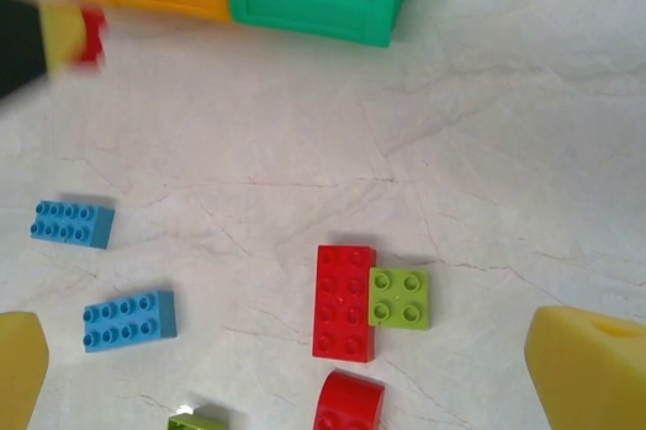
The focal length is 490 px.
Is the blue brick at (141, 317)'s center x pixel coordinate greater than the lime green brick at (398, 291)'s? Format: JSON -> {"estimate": "no"}
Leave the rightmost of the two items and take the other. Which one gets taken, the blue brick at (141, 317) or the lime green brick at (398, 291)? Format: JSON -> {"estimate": "the blue brick"}
